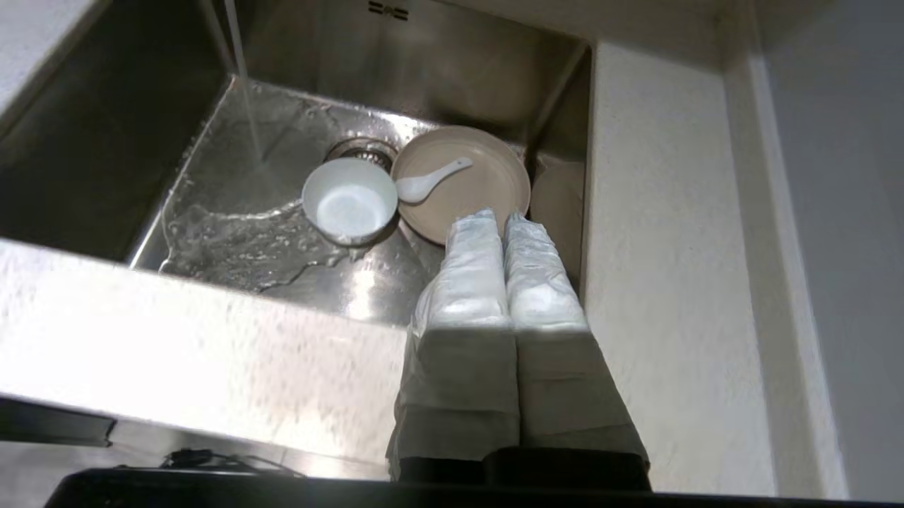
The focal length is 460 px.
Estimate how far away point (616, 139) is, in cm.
46.2
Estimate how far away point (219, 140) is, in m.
0.655
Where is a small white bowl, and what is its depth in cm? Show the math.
Pixel: (349, 200)
Endpoints: (318, 167), (382, 231)
Apparent size = √((382 - 318)² + (231 - 167)²) = 91 px
Physical size ≈ 12.5 cm
Depth = focal length · physical size / apparent size = 460 · 12.5 / 91 = 63.2 cm
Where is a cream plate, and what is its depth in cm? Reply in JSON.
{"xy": [487, 185], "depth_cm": 67.9}
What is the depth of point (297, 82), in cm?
69.3
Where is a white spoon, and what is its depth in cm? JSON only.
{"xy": [430, 180], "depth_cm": 66.4}
